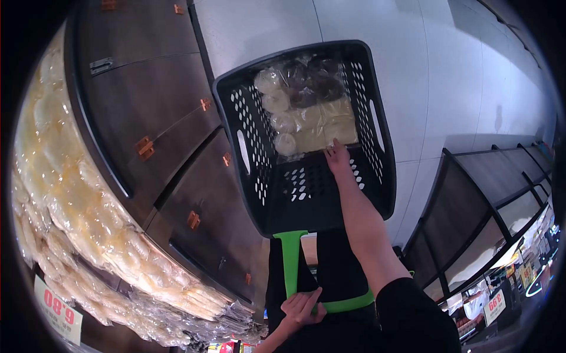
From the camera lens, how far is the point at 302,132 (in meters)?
0.652

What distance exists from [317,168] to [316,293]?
1.364 feet

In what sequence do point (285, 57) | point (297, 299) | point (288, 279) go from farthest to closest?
point (285, 57) → point (288, 279) → point (297, 299)

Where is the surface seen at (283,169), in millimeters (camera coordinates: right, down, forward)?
(-25, -49, 681)

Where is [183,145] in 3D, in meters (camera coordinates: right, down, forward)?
(-0.358, -0.128, 0.529)

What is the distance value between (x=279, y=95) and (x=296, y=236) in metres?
0.481

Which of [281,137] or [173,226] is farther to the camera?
[281,137]

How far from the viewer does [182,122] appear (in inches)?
20.66

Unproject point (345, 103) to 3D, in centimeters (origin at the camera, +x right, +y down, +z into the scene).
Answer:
(19.1, -27.2, 56.0)

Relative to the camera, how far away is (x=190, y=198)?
546 millimetres

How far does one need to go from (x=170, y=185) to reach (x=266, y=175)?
1.032 ft

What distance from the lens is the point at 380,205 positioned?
0.458 m

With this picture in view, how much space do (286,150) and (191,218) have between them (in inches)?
17.08

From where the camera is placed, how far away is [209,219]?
64.5 cm

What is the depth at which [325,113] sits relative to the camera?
0.602 metres

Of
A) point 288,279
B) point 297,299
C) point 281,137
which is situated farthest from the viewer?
point 281,137

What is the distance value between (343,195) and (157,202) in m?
0.494

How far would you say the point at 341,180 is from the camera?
496mm

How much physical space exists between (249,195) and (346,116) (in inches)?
16.21

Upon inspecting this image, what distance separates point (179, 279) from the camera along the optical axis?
416 mm

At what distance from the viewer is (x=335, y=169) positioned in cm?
53.3

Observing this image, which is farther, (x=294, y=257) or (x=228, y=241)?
(x=228, y=241)

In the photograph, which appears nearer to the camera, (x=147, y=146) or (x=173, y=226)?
(x=147, y=146)
